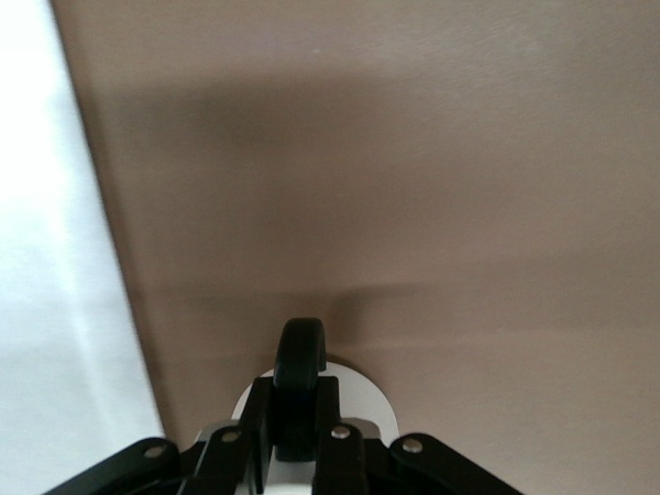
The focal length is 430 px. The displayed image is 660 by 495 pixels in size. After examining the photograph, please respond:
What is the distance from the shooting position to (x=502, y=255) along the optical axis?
7.80 inches

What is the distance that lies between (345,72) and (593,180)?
0.116m

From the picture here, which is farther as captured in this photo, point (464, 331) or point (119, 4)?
point (464, 331)

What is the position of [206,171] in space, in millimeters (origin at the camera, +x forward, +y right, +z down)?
(195, -57, -35)

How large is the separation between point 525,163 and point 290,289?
0.122 metres

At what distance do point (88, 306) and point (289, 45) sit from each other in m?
0.166

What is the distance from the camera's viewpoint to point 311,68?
0.580 ft

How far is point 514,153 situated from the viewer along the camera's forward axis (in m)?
0.183

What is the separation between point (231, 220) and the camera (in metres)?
0.202

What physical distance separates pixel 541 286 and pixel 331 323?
0.102 metres

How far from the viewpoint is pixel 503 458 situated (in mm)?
235

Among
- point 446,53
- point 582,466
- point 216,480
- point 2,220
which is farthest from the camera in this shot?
point 582,466

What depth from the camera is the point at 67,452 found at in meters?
0.256

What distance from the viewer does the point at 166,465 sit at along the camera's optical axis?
106 mm

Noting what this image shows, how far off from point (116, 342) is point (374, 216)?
6.08 inches

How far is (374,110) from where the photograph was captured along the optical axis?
0.594ft

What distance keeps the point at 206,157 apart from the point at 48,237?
93mm

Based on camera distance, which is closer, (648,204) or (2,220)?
(648,204)

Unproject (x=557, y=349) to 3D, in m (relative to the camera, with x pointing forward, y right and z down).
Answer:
(0.212, 0.113, 0.051)

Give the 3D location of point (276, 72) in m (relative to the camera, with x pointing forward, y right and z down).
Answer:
(0.178, -0.023, -0.074)

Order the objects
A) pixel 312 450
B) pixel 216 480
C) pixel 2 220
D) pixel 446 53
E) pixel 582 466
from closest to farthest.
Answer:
pixel 216 480
pixel 312 450
pixel 446 53
pixel 2 220
pixel 582 466

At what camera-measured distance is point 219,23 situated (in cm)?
17.4

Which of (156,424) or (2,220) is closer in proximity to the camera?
(2,220)
